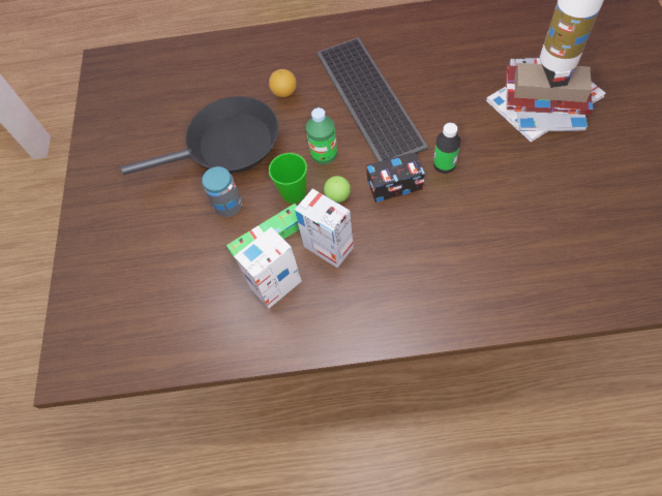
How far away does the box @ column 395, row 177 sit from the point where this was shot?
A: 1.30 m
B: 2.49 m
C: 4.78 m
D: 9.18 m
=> A
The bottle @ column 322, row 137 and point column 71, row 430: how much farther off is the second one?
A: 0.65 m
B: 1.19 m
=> A
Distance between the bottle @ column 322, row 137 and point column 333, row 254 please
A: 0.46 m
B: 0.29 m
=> B
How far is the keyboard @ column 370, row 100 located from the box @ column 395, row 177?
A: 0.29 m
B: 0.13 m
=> A
